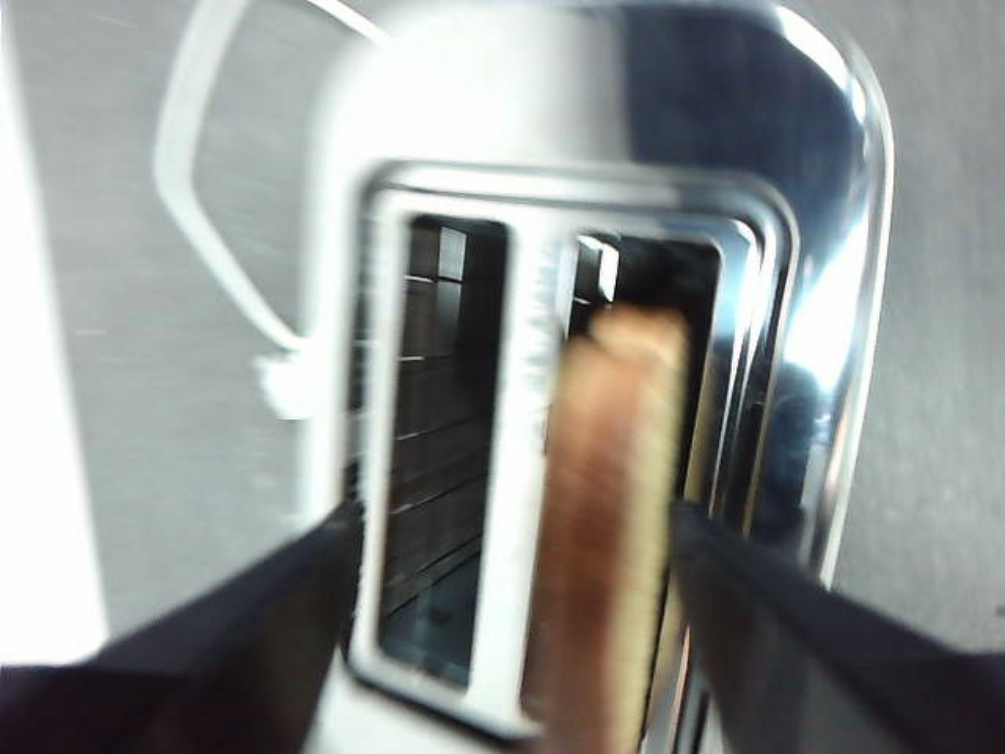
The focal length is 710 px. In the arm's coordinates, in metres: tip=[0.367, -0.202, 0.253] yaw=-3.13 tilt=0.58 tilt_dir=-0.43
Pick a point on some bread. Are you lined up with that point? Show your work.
Bread: at (611, 503)
Where the gripper would land: (629, 458)
Offset right in the image ~ -0.005 m
Offset up in the image ~ -0.013 m
Image right, in the arm's axes = (cos(yaw), sin(yaw)) = (cos(-3.13), sin(-3.13)) = (-1.000, -0.012)
Image up, in the arm's axes = (-sin(yaw), cos(yaw)) = (0.012, -1.000)
Move = offset right * image right + offset up * image up = -0.005 * (-1.000, -0.012) + (-0.013) * (0.012, -1.000) = (0.005, 0.013) m
New position = tip + move = (0.367, -0.202) + (0.005, 0.013) = (0.372, -0.189) m
Distance to move = sqrt(0.005**2 + 0.013**2) = 0.014 m
Lined up (within 0.02 m)? 0.014 < 0.02, so yes
